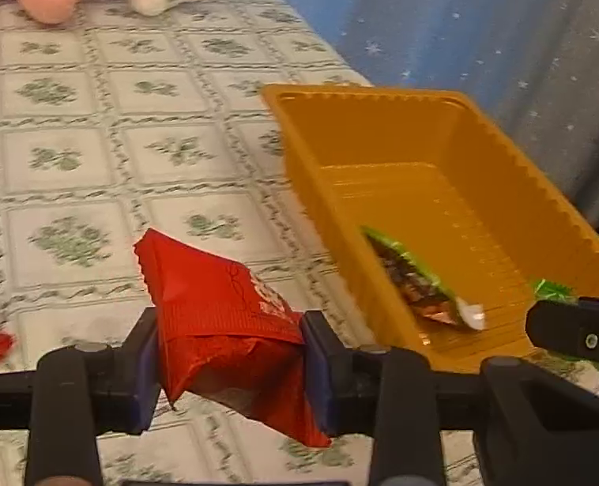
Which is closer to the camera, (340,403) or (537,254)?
(340,403)

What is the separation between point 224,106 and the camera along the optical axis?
1.719 ft

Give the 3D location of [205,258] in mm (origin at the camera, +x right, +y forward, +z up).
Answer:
(-23, 145, -4)

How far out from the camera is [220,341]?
12.8cm

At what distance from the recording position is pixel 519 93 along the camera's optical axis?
3.895 ft

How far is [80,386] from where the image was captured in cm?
8.8

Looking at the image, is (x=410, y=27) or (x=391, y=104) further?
(x=410, y=27)

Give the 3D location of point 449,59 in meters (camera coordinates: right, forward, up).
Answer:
(0.301, 1.103, 0.354)

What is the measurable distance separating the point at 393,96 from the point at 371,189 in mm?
83

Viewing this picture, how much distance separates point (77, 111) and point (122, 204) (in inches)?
4.54

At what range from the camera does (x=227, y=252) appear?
0.398 meters

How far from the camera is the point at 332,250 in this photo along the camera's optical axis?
0.413 meters

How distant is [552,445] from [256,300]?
0.276 ft

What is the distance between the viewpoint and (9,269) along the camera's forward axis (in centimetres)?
33.3

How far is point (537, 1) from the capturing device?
104.3 cm

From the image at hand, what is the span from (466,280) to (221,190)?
0.201m
